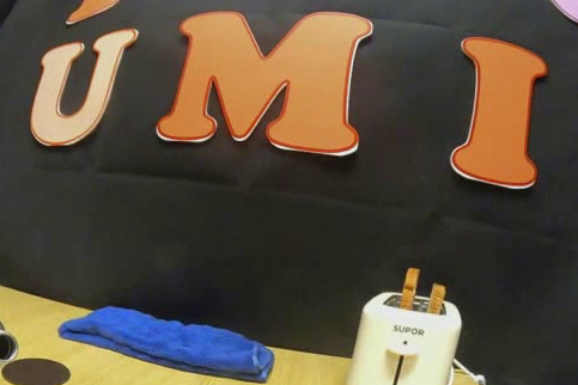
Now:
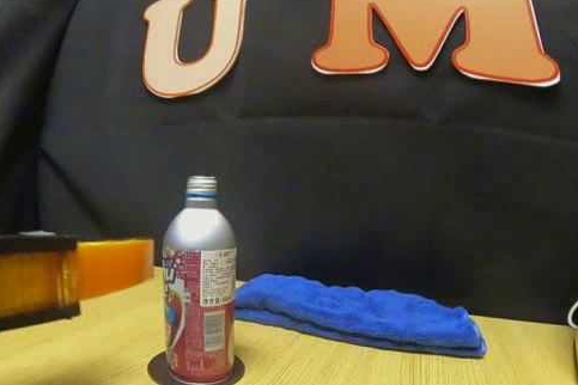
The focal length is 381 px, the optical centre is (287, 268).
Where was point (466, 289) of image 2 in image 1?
[274, 326]
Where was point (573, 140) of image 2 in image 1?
[366, 202]
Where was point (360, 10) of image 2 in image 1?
[202, 81]
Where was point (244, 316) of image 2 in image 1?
[80, 338]
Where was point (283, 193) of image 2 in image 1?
[123, 239]
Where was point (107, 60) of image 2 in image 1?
[5, 99]
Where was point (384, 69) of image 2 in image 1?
[211, 139]
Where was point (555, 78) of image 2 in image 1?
[353, 147]
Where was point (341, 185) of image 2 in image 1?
[167, 236]
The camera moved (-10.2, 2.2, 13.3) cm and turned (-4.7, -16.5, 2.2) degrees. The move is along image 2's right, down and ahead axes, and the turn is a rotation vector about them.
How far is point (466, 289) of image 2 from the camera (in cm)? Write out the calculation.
Match in image 1: (274, 326)
Lens distortion: too large to triangulate
Estimated depth ≈ 51.0 cm
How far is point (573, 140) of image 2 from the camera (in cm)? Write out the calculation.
Match in image 1: (366, 202)
Lens distortion: too large to triangulate
Estimated depth ≈ 36.0 cm
